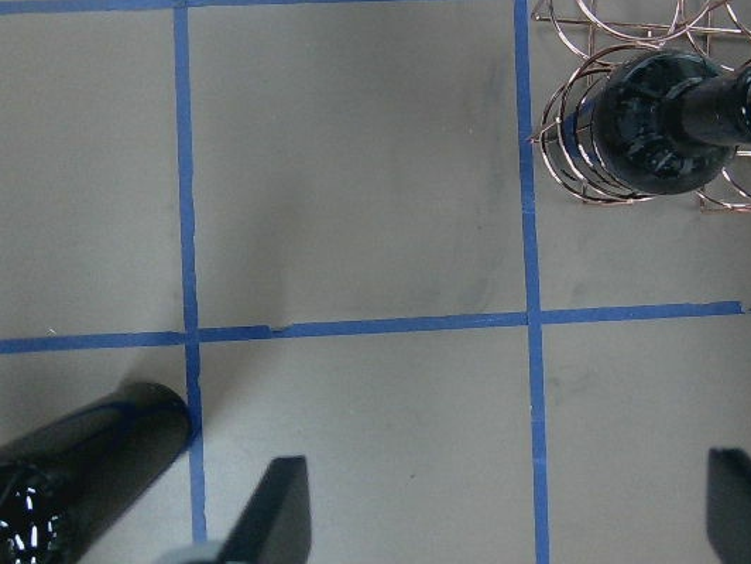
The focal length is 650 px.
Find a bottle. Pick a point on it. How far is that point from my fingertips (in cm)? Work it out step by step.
Where the fingertips would meet: at (504, 466), depth ≈ 16.0 cm
Bottle: at (669, 119), depth ≈ 28.4 cm
Forward = object depth − fingertip depth = 28.4 − 16.0 = 12.4 cm
Right of the fingertips ≈ 8.0 cm
Down from the fingertips ≈ -10.4 cm
Straight-line distance = √(forward² + right² + down²) = √(12.4² + 8.0² + (-10.4)²) = 18.1 cm
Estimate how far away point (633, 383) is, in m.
0.476
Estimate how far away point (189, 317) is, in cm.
46.3
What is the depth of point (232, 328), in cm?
46.4
